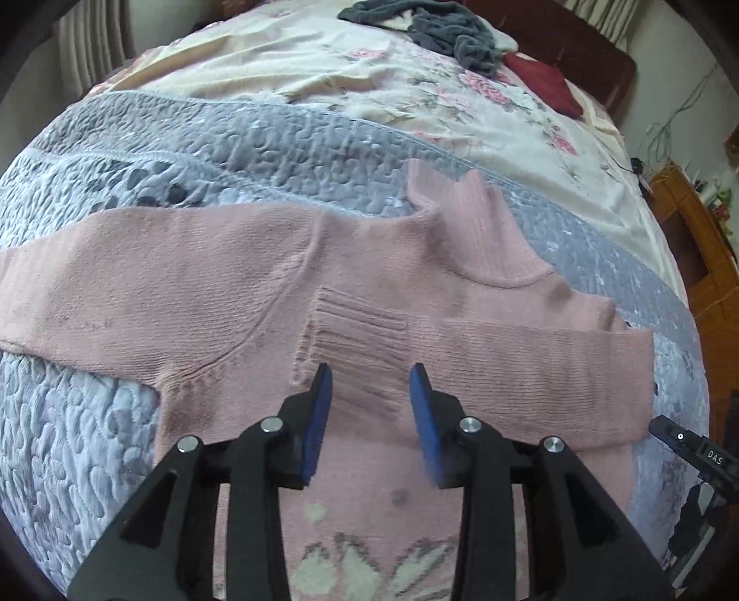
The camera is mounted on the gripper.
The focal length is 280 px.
For this image, determine the depth of the point at (x=504, y=121). Give it in centimetres.
45.9 cm
Camera-wise, the point at (x=382, y=247) or the point at (x=453, y=493), which is closer?
the point at (x=453, y=493)
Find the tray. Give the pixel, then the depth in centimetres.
I can't find the tray in this picture.
